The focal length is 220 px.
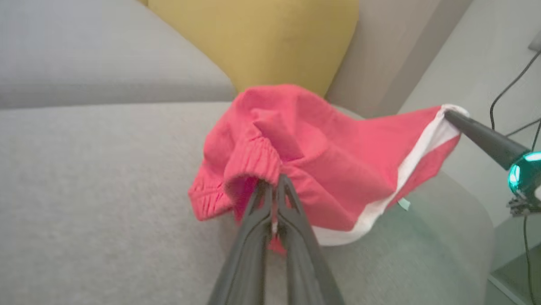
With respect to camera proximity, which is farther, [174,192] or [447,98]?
[447,98]

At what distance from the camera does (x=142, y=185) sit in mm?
209

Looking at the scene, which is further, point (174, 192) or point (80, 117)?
point (80, 117)

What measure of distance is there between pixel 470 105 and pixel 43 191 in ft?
3.42

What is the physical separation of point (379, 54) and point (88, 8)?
3.423ft

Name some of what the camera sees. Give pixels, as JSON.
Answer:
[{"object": "elastic waistband", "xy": [251, 166]}, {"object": "wall socket", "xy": [537, 39]}]

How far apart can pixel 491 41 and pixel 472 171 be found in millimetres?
421

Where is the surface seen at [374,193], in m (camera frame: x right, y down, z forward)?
(0.090, 0.036, 0.186)

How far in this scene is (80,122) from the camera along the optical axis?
0.27m

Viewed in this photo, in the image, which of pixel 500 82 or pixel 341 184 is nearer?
pixel 341 184

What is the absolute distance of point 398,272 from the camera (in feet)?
0.74

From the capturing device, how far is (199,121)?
13.56 inches

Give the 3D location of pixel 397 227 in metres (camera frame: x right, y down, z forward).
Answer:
(0.170, 0.100, 0.282)

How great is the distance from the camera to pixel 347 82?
0.78 meters

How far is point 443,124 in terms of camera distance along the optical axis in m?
0.25

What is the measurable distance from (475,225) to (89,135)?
0.62m

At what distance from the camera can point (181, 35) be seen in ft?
3.18

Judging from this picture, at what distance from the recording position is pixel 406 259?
24.5cm
